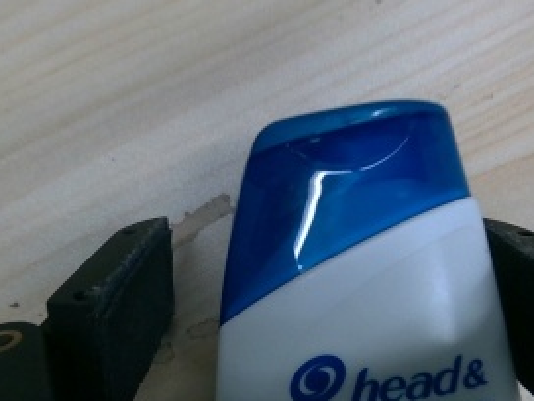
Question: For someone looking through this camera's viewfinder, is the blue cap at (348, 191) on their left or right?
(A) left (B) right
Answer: B

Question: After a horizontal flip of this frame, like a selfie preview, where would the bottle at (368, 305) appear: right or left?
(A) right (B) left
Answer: B

